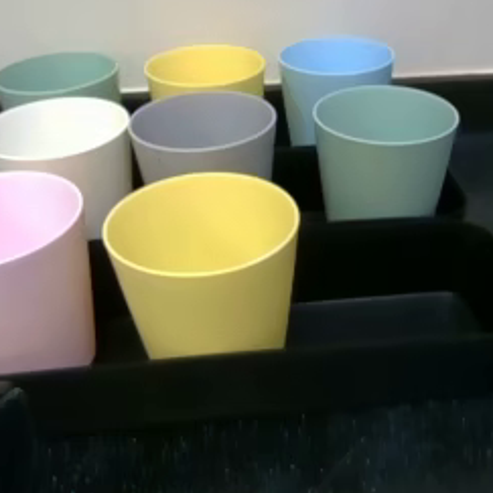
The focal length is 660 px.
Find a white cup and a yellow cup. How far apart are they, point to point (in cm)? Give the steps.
White cup: pixel (53, 134), depth ≈ 35.7 cm
Yellow cup: pixel (197, 234), depth ≈ 29.9 cm
Difference across the image ≈ 10.4 cm
Depth difference = 35.7 − 29.9 = 5.8 cm
Total distance = √(difference across the image² + depth difference²) = √(10.4² + 5.8²) = 11.9 cm
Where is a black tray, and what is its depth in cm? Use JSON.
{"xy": [414, 305], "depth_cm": 34.3}
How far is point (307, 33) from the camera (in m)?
0.463
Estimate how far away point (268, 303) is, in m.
0.255
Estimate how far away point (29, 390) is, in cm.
25.6
